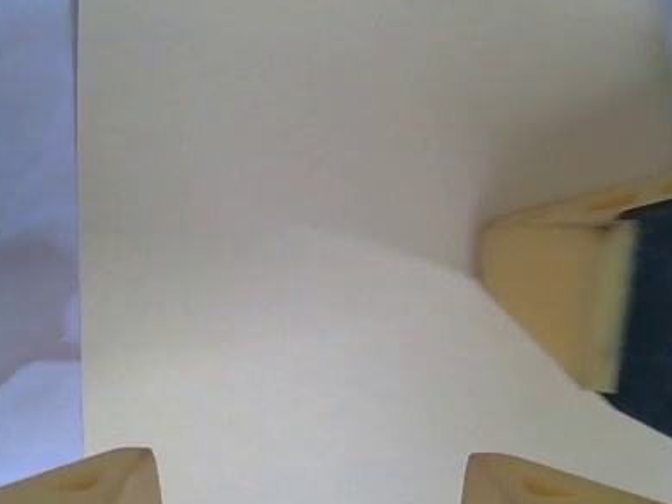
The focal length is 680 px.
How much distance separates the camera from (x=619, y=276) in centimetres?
11.8

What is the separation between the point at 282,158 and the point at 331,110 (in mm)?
22

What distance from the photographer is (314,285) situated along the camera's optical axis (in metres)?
0.17

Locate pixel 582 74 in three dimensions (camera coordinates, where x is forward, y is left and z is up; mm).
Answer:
(269, -97, 70)

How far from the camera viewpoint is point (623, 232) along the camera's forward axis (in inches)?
4.55

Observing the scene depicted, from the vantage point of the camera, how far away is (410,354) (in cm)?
19.8

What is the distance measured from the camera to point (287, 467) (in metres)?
0.17

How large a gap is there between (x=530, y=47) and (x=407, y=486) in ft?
0.51

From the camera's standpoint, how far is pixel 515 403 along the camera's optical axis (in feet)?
0.78

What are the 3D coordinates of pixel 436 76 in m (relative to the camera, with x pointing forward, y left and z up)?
(0.206, -0.030, 0.053)

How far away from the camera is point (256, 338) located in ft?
0.52

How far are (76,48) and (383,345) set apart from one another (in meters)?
0.11

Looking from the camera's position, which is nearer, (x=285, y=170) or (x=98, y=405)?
(x=98, y=405)

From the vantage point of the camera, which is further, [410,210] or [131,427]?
[410,210]

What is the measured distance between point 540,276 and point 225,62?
8.4cm

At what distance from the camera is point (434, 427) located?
0.21m

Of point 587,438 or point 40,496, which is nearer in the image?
point 40,496

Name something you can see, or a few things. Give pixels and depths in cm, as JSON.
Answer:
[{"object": "sheet", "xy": [335, 131], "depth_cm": 17.7}]
